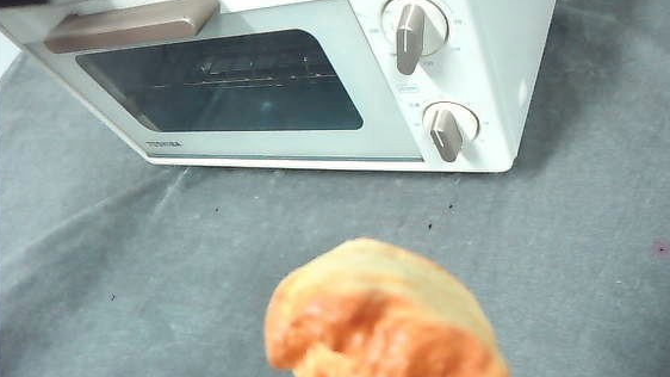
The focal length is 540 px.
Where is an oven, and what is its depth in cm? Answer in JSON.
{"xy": [470, 85], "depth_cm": 31.1}
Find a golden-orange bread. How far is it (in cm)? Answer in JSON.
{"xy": [386, 353], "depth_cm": 8.0}
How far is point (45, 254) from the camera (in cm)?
55.7
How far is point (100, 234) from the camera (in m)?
0.541
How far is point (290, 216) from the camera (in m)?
0.463
